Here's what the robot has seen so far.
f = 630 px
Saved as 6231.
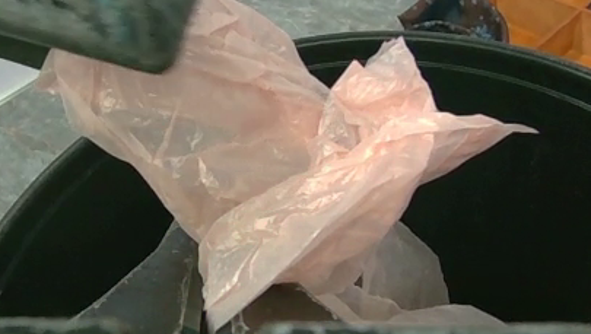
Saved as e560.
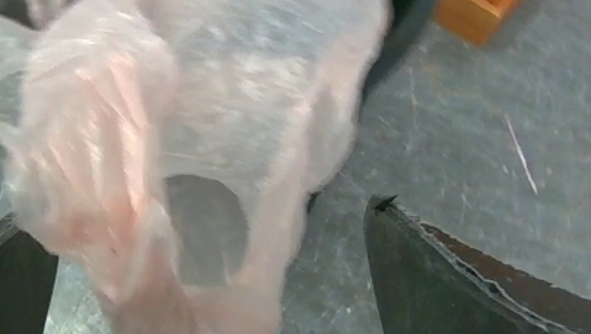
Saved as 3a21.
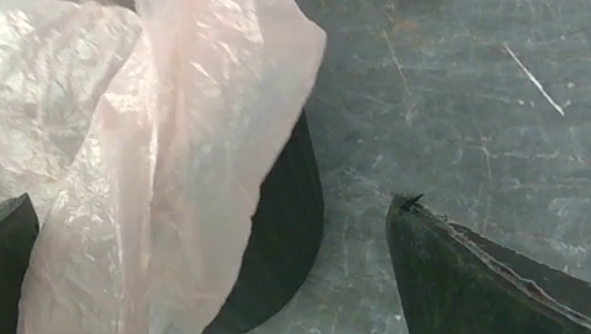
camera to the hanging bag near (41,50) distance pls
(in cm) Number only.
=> 16
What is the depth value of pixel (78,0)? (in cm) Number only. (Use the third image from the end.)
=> 7
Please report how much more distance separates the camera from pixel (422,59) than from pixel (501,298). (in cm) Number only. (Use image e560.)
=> 48
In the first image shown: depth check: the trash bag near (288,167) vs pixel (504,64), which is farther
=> pixel (504,64)
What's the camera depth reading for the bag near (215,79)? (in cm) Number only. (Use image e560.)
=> 19
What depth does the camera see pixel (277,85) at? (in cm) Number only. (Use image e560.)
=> 19
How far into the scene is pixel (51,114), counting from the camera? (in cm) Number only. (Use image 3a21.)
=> 16
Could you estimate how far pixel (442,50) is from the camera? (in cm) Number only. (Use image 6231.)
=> 23
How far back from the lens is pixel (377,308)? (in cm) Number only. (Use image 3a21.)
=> 43
